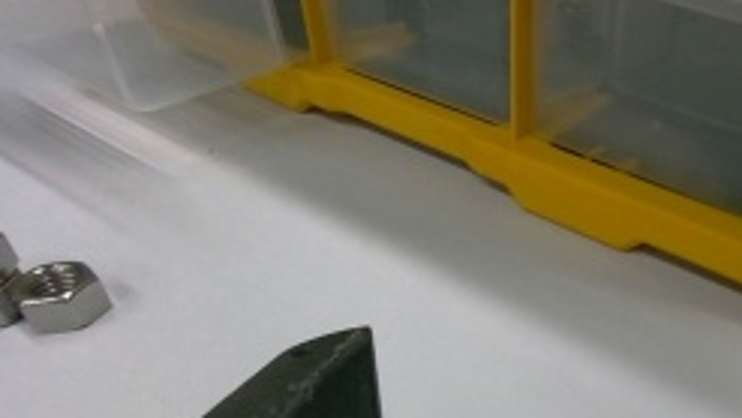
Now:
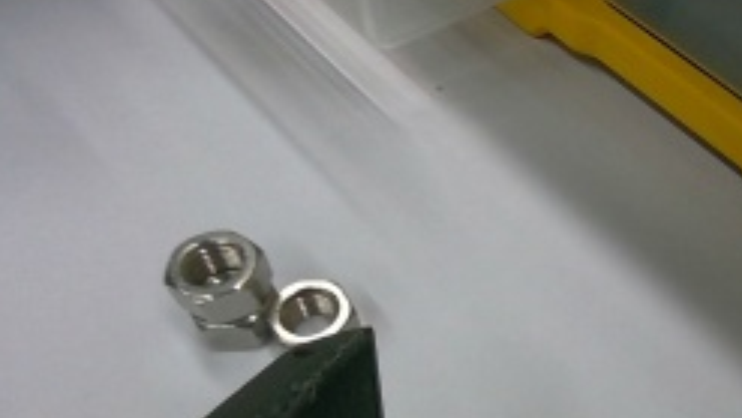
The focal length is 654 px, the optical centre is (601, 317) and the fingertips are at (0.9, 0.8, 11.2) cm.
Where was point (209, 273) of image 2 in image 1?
out of view
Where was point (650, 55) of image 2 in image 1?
[381, 95]
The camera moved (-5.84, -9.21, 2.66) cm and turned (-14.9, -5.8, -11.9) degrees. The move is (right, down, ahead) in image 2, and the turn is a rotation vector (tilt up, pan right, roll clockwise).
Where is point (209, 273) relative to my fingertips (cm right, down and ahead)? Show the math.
Same point in image 1: out of view, so can't triangulate
Depth by eye ≈ 16.8 cm
Right of the camera = (x - centre x) × depth / focal length = (209 - 601) × 16.8 / 654 = -10.1 cm
Down from the camera = (y - centre y) × depth / focal length = (273 - 317) × 16.8 / 654 = -1.1 cm
From the fingertips = (right, down, depth) - fingertips = (-10.1, -1.1, 16.8) - (0.9, 0.8, 11.2) = (-11.0, -1.9, 5.6) cm
Between the fingers? no
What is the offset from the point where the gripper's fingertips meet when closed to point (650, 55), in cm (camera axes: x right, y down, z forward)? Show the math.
Same point in image 1: (381, 95)
Lens distortion: small
Without the rotation = (381, 95) rotated by (14.9, 5.8, 11.9) degrees = (501, -149)
Disparity in y = -149 - 55 = -204 px
Pixels from centre = -149 - 317 = -466 px
Depth = (focal length × move down - pixels from centre × move ahead) / disparity = (654 × (-9.21) - (-466) × 2.66) / (-204) = (-6023.34 - (-1239.56)) / (-204) = -4783.78 / (-204) = 23.4 cm
Right of the camera = (x - centre x) × depth / focal length = (650 - 601) × 23.4 / 654 = 1.8 cm
Down from the camera = (y - centre y) × depth / focal length = (55 - 317) × 23.4 / 654 = -9.4 cm
From the fingertips = (right, down, depth) - fingertips = (1.8, -9.4, 23.4) - (0.9, 0.8, 11.2) = (0.9, -10.2, 12.2) cm
Between the fingers? no
